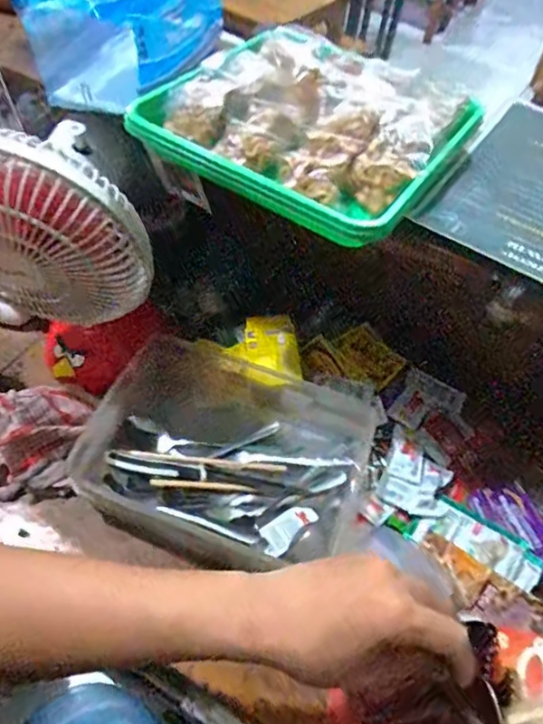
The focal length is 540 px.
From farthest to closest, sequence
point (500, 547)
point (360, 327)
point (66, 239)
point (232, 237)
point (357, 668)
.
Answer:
point (360, 327), point (232, 237), point (500, 547), point (66, 239), point (357, 668)

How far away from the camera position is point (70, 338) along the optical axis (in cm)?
65.4

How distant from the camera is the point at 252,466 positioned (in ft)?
1.971

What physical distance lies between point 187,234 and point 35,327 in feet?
0.884

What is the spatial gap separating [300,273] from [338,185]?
0.259 m

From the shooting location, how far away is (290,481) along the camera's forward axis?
1.933 ft

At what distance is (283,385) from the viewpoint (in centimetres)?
63.0

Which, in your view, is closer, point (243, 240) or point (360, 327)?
point (243, 240)

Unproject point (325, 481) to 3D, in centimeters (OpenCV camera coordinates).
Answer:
(5.8, 12.9, 58.3)

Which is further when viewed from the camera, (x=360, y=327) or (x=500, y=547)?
(x=360, y=327)

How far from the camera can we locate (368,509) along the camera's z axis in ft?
1.873

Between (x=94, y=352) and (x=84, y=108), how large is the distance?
0.890 feet

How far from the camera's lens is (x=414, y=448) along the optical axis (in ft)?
2.007

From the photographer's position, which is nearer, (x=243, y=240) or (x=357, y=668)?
(x=357, y=668)

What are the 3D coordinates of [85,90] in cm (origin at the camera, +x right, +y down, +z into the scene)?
(-16.9, -24.6, 49.1)

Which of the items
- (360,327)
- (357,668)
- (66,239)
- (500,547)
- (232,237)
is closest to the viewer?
(357,668)

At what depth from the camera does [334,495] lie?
0.579 m

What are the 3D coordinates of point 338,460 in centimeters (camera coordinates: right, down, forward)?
(7.4, 10.8, 59.1)

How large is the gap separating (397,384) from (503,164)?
0.282 m

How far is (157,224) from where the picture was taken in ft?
1.917

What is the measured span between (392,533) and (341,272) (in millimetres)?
311

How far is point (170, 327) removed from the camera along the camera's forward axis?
0.678 meters

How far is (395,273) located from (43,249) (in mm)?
407
